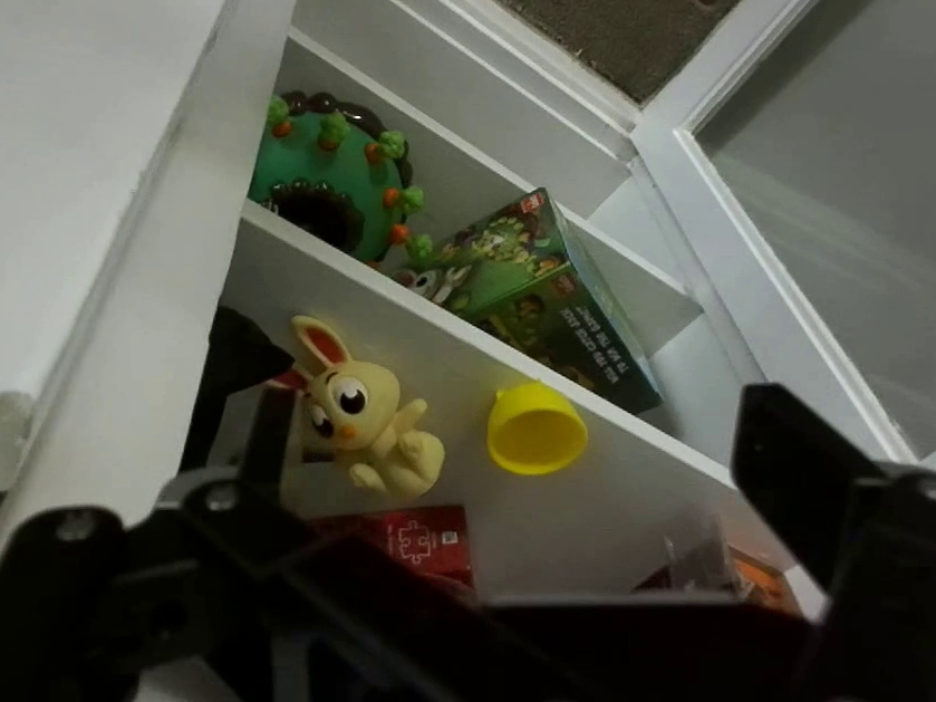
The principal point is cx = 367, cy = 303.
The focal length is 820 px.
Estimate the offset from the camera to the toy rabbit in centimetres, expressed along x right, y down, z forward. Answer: (0.0, 6.5, 47.2)
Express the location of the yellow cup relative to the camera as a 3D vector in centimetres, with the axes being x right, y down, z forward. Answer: (10.5, 7.6, 50.2)
